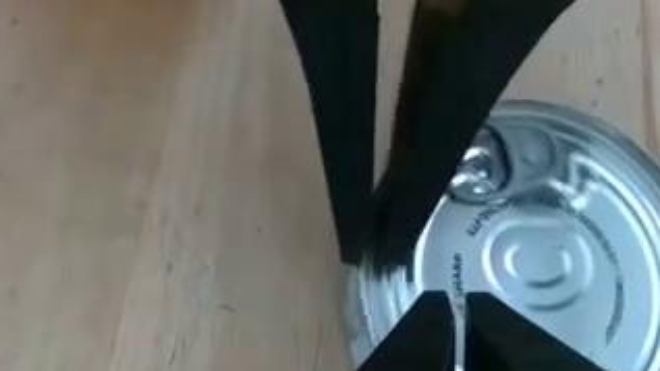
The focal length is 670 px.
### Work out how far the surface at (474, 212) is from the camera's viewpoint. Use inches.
I'd estimate 6.8 in.

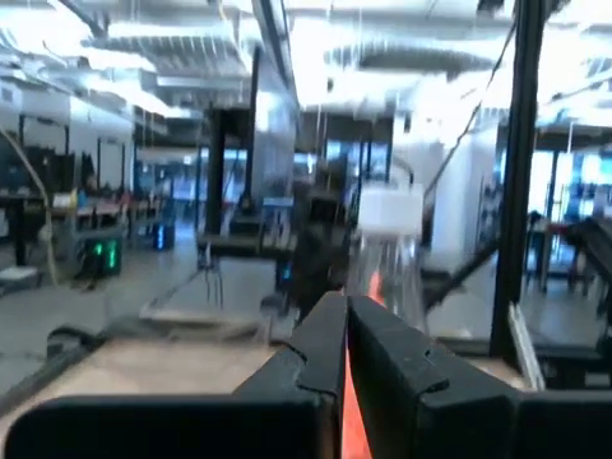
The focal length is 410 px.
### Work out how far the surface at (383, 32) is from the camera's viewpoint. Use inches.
I'd estimate 164.7 in.

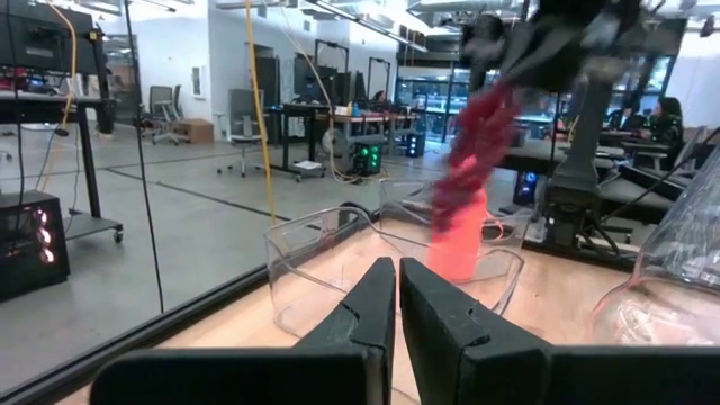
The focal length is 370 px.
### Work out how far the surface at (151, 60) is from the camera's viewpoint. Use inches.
I'd estimate 224.4 in.

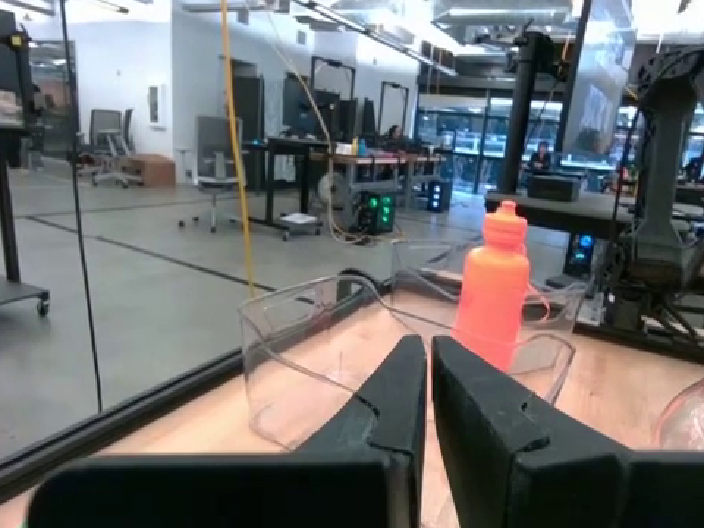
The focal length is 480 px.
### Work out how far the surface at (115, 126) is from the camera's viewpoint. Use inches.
I'd estimate 233.3 in.

